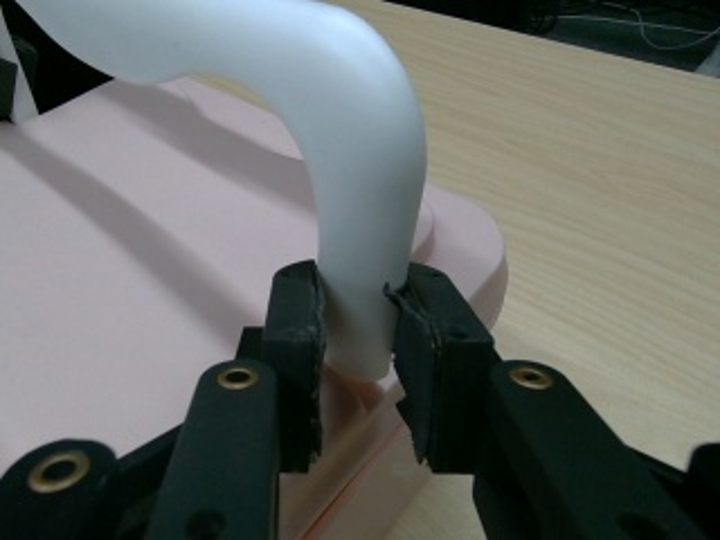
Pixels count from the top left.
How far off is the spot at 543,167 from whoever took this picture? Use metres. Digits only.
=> 0.393
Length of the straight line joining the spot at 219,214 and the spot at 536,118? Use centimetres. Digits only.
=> 35.3
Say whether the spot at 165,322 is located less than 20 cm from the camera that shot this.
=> yes
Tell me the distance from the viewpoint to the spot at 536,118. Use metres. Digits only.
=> 0.433
